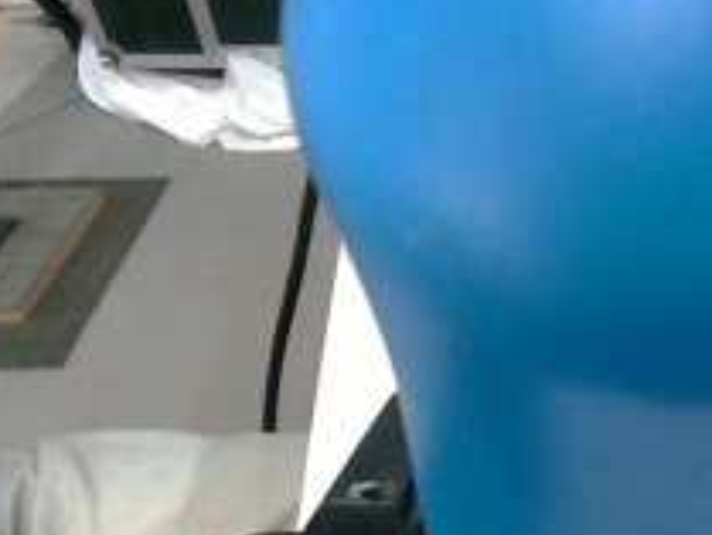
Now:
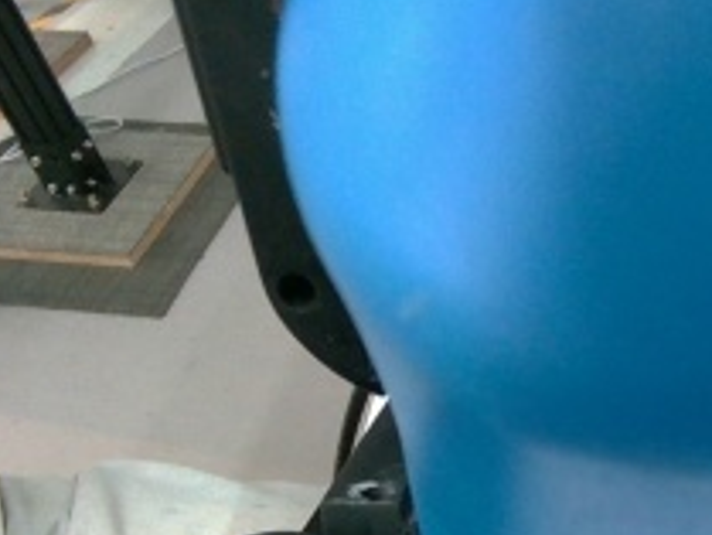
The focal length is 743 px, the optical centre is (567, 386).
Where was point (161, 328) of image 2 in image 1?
[60, 378]
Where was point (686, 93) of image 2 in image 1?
out of view
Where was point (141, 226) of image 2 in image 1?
[27, 281]
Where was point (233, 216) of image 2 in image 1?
[125, 263]
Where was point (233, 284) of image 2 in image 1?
[133, 327]
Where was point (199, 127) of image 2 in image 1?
[81, 181]
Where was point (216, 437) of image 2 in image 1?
hidden
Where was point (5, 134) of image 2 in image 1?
out of view
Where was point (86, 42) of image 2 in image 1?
out of view
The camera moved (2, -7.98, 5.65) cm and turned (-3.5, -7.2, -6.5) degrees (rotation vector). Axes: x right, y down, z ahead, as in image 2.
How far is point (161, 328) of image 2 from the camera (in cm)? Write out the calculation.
In image 1: (60, 378)
Lens distortion: small
With the camera's turn undone = (60, 378) rotated by (3.5, 7.2, 6.5) degrees = (191, 286)
Disparity in y = 286 − 328 = -42 px
Pixels from centre = 286 − 386 = -100 px
Depth = (focal length × move down − pixels from centre × move ahead) ÷ disparity = (743 × (-7.98) − (-100) × 5.65) ÷ (-42) = (-5929.14 − (-565)) ÷ (-42) = -5364.14 ÷ (-42) = 127.7 cm
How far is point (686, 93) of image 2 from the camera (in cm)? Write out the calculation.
In image 1: out of view, so can't triangulate
Depth by eye ≈ 3.5 cm
